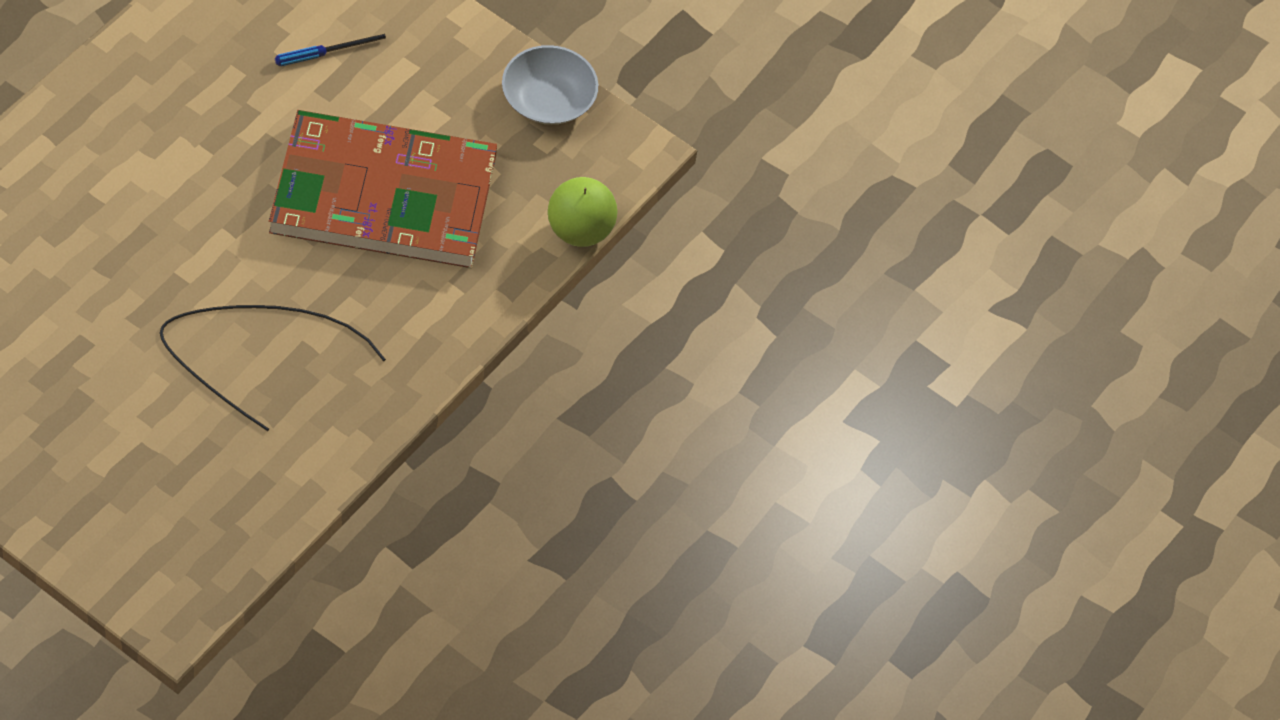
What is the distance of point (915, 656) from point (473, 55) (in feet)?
3.650

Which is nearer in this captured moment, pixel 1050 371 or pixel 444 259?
pixel 444 259

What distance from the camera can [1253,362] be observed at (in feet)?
15.237

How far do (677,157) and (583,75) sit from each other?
0.494ft

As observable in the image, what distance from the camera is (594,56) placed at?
4.837 m

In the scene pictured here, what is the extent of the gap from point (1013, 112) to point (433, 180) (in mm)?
1462

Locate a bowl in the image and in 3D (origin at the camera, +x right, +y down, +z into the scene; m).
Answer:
(550,84), at (-0.105, -0.324, 3.752)

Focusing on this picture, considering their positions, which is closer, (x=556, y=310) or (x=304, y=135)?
(x=304, y=135)

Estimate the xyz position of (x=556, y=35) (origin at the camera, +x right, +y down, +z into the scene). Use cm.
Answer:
(-12.7, -49.4, 485.2)

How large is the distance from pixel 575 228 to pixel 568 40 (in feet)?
4.288

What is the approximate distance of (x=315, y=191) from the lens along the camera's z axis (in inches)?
142.45

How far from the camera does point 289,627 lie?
428.4cm

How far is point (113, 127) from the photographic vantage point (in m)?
3.671

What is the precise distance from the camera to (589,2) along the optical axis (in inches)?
192.57

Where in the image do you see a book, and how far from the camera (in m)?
(383, 188), 3.628 m

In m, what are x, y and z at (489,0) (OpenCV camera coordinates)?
(-0.230, -0.550, 4.877)

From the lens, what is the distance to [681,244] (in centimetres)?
466.8

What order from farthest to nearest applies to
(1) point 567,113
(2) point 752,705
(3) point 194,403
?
(2) point 752,705 > (1) point 567,113 > (3) point 194,403

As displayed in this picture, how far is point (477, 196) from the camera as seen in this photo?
3634mm
